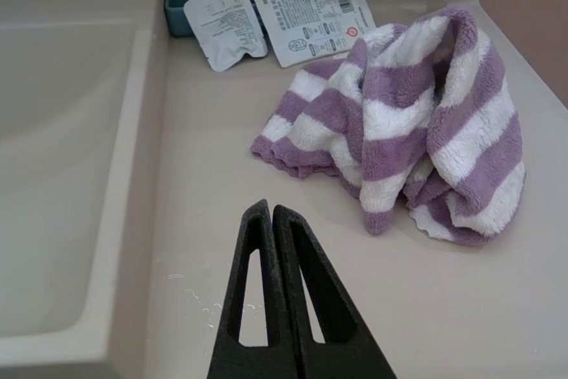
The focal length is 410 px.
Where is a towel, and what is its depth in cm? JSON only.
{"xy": [396, 122], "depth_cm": 26.4}
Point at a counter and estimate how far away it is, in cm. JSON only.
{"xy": [474, 322], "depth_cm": 25.8}
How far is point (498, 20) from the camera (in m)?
0.509
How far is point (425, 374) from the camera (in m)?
0.240
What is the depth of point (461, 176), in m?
0.260
